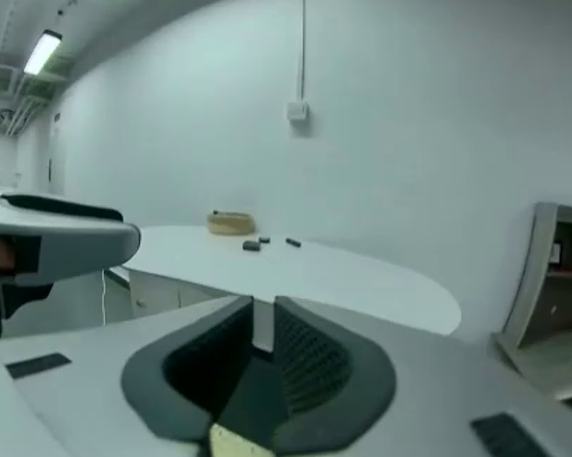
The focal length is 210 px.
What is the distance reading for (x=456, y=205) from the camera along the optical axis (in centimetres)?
76.7

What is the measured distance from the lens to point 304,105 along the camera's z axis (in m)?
0.838

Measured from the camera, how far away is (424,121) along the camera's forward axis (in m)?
0.738

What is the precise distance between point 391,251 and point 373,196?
246 mm

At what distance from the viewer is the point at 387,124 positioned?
2.584 ft

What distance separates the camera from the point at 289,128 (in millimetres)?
920

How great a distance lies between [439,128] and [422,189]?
0.880 ft

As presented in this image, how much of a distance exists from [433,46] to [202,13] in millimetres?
1435

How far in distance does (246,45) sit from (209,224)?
1.010m

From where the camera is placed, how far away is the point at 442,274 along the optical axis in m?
0.831

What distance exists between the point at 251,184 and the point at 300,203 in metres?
0.272

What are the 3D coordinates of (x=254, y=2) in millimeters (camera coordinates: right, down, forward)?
(-151, -1313, 807)

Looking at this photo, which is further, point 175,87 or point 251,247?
point 175,87

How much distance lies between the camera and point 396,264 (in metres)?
0.881

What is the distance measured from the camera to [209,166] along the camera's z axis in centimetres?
110.8

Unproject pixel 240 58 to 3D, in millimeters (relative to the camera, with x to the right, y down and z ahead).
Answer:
(-236, -933, 916)

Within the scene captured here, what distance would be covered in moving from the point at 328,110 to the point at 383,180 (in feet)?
1.279

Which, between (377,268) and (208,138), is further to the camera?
(208,138)

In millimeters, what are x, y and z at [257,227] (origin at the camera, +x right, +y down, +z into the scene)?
(-145, -1, 1073)

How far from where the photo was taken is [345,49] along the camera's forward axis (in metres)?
0.757
